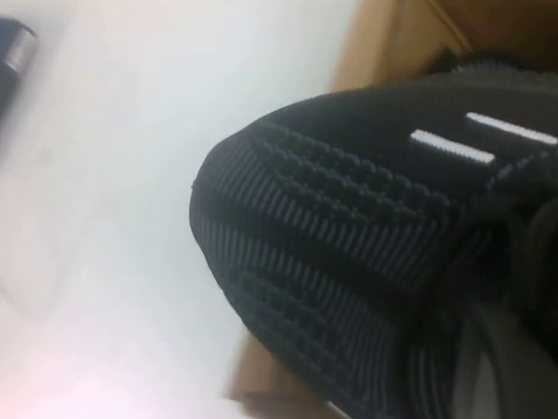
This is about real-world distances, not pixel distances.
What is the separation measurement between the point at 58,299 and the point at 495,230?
1.764 ft

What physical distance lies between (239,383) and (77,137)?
445mm

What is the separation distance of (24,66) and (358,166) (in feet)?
2.231

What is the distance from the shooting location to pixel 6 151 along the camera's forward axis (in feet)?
2.487

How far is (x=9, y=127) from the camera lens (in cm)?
77.4

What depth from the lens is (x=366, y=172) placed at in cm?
15.7

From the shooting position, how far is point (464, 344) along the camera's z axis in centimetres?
12.0

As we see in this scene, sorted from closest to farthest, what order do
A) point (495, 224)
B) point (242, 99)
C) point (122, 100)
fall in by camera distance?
1. point (495, 224)
2. point (242, 99)
3. point (122, 100)

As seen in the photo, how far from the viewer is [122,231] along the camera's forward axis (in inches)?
23.44

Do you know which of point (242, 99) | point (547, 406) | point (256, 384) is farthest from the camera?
point (242, 99)

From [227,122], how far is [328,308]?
1.377 feet

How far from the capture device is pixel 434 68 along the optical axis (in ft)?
1.144

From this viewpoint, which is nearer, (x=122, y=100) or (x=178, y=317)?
(x=178, y=317)

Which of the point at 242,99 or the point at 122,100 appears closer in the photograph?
the point at 242,99

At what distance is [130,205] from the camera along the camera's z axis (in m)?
0.601

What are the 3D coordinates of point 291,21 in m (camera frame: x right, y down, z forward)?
(0.009, -0.145, 0.561)

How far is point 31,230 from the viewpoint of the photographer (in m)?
0.678

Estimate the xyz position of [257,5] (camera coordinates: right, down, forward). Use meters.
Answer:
(-0.018, -0.166, 0.592)

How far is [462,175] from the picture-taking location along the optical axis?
0.144 meters

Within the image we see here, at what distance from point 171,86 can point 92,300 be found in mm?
195

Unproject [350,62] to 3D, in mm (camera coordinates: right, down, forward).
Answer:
(33, -68, 337)

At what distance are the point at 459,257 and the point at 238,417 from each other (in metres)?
0.347

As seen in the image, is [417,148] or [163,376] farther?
[163,376]
